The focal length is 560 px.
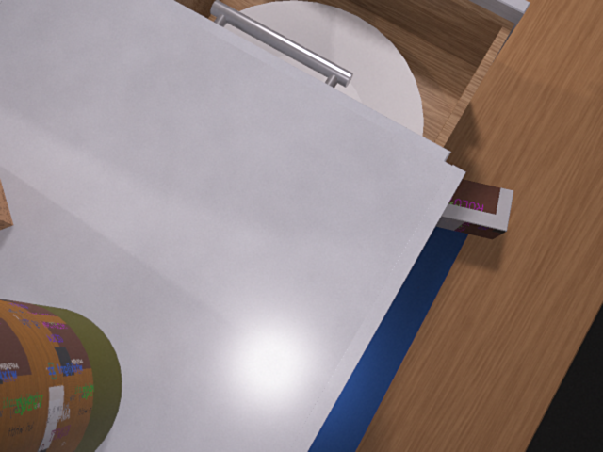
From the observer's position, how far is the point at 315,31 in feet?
1.796

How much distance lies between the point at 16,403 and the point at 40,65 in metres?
0.222

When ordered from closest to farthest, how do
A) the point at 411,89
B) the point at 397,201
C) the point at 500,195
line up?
the point at 397,201
the point at 411,89
the point at 500,195

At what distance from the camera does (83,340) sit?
264mm

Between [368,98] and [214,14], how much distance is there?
0.189 m

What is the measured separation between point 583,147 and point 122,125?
54.4 cm

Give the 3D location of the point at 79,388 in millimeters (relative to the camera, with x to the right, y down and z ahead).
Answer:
(-96, 70, 240)

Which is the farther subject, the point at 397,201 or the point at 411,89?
the point at 411,89

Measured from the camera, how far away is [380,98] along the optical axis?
1.750 ft

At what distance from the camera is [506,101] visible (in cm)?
66.4

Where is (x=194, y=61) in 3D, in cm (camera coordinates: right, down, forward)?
(-6.4, -9.8, 33.3)

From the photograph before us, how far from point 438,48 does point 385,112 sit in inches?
3.63

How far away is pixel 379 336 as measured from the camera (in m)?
0.608

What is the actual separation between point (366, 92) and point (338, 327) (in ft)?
0.999

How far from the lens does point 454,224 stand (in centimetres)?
60.5

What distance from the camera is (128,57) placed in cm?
33.4

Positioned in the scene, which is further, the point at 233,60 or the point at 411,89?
the point at 411,89

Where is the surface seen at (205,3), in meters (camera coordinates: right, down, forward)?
(-0.094, -0.218, 0.544)

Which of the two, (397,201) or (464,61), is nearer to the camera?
(397,201)

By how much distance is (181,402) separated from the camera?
292mm

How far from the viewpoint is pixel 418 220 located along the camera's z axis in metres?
0.310

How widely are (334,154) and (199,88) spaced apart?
90 millimetres

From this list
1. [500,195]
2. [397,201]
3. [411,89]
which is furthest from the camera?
[500,195]
